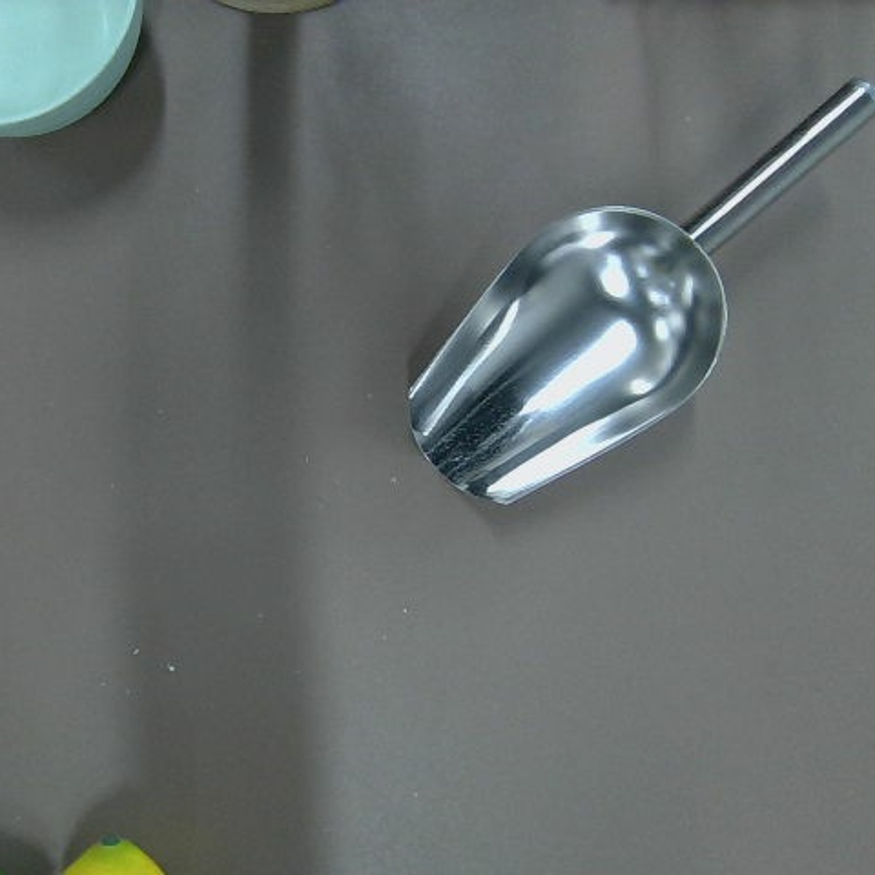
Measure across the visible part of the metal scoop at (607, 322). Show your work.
Real size ≈ 23.9 cm
Opposite edges: (451, 479), (848, 82)
Size in the image = sqrt((848 - 451)^2 + (479 - 82)^2) = 561 px
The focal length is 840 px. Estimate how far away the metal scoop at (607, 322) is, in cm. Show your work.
Distance from the camera = focal length * real size / size in the image = 840 * 23.9 / 561 = 35.8 cm
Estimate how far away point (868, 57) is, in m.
0.403
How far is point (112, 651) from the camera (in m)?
0.420
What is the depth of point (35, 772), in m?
0.420
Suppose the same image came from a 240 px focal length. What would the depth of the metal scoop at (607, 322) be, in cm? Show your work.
Distance from the camera = focal length * real size / size in the image = 240 * 23.9 / 561 = 10.2 cm
